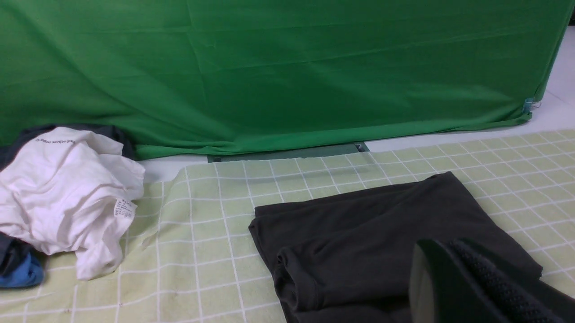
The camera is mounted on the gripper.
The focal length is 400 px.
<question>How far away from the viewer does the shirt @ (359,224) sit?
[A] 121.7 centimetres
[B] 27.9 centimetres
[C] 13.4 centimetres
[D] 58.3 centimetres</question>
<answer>[D]</answer>
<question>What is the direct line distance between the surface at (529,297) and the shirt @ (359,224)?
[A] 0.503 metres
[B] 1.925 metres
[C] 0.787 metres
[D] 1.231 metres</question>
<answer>[A]</answer>
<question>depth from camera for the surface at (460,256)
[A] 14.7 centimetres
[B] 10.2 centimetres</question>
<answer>[B]</answer>
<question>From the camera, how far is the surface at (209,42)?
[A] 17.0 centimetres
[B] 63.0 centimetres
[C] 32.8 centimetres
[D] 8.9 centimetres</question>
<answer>[B]</answer>
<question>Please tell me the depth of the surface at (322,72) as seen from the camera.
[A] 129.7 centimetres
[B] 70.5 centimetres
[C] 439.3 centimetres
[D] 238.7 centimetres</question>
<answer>[B]</answer>
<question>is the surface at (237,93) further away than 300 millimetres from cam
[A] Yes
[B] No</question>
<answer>[A]</answer>
